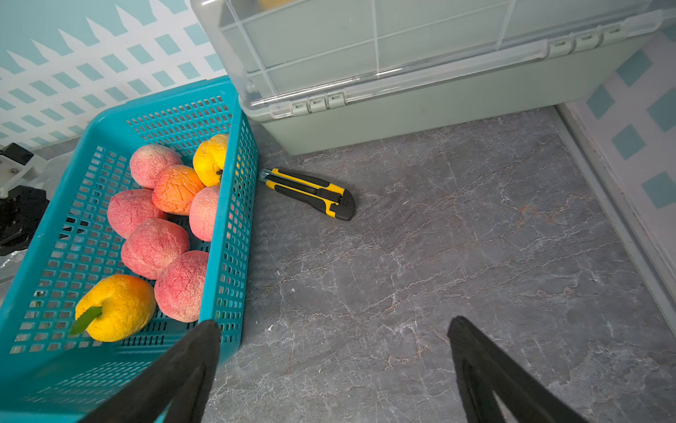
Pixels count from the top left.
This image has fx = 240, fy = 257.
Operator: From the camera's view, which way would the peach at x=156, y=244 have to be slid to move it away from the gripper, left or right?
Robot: left
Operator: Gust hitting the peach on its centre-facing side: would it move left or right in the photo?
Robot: left
